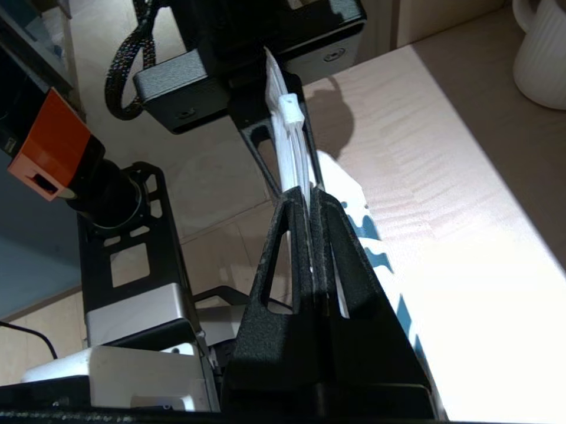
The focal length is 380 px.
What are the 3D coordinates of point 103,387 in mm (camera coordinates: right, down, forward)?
(-130, 128, 271)

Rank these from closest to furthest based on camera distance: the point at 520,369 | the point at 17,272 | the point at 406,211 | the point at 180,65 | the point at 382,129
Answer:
the point at 180,65
the point at 520,369
the point at 406,211
the point at 382,129
the point at 17,272

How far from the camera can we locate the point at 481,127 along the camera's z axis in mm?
369

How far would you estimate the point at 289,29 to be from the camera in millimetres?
198

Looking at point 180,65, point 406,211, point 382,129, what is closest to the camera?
point 180,65

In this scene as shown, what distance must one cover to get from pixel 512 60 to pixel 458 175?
14.5 cm

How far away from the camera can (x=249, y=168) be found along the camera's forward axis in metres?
1.323

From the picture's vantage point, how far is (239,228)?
1221mm

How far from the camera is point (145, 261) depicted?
1.806ft

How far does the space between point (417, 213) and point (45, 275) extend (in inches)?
45.71

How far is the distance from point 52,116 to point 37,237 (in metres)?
0.725

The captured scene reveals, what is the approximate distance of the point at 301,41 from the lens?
197mm

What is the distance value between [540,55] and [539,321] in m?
0.225

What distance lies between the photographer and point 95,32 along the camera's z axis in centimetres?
191.0

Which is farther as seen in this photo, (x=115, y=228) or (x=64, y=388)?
(x=115, y=228)

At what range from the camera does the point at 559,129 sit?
352 millimetres

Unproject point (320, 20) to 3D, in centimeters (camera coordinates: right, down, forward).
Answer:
(1.9, -9.9, 19.6)

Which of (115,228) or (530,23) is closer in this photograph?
(530,23)

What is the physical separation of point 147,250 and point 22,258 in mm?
704

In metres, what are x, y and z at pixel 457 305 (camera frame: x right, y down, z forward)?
(0.141, 0.076, 0.310)

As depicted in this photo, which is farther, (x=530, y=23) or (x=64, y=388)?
(x=530, y=23)

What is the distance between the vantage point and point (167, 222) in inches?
22.44

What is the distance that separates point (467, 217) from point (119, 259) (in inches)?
18.45
